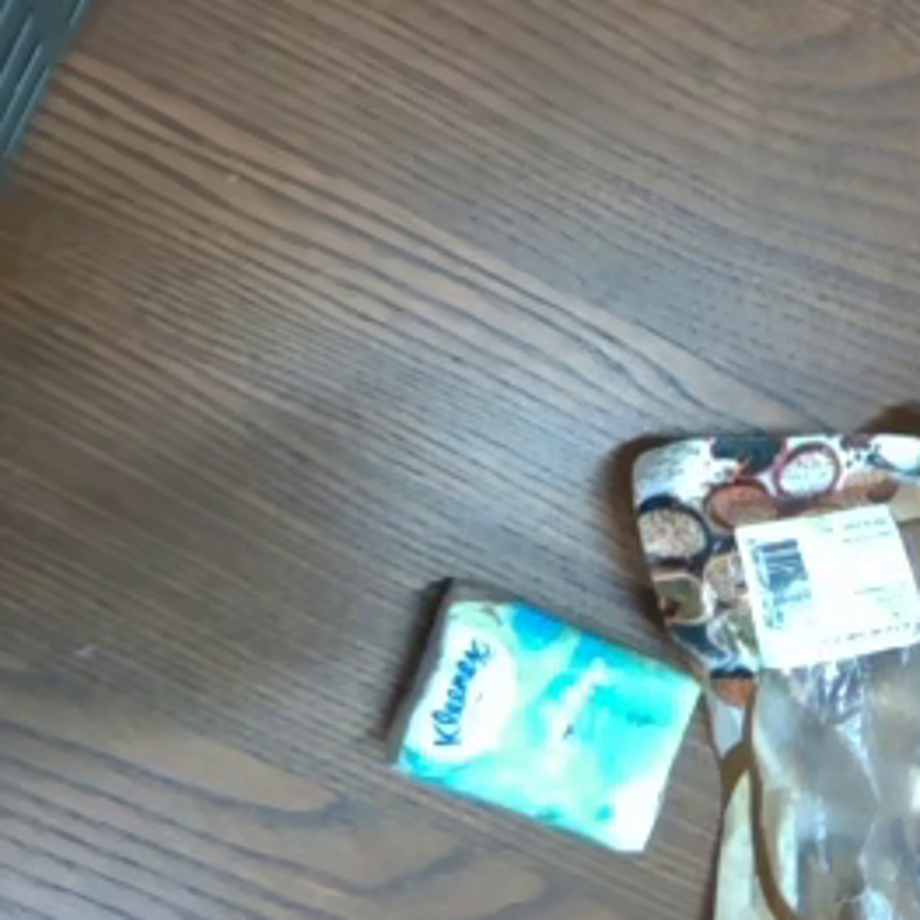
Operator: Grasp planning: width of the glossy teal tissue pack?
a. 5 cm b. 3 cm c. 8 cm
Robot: a
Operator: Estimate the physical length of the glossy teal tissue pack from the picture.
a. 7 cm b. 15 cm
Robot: a
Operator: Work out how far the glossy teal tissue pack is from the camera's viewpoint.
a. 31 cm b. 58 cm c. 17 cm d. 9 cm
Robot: a
